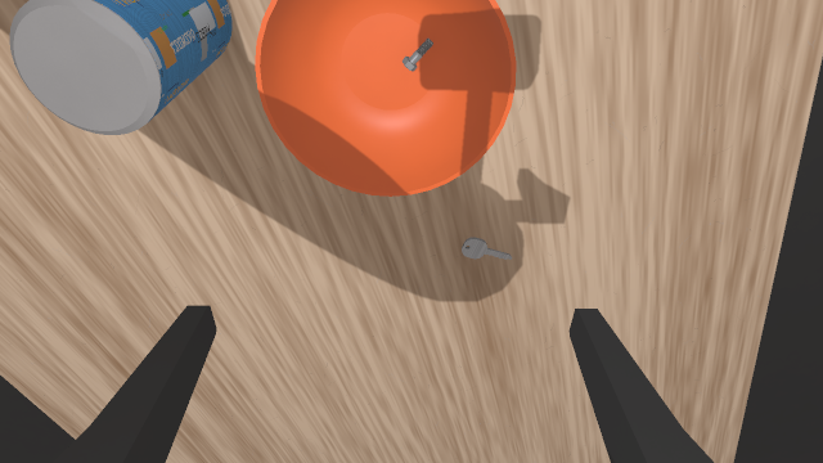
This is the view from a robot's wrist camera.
Q1. How far is the key located at (x=481, y=250) laterally from where the fingertips are?
A1. 6.8 cm right

Q2. Along the line the hand is pointing, how far ahead of the fingertips does the bowl located at (x=382, y=104) lie?
A2. 23.8 cm

Q3. Is the separation between the spot at (x=542, y=254) and the tool tip below 10 cm? (Y/N)
A3. N

Q4. The bolt located at (x=417, y=55) vs. the can located at (x=115, y=55) — which is nearer the gripper?
A4. The can

Q5. teleop check: sideways distance from claw to the bowl located at (x=382, y=104)?
A5. 1.4 cm left

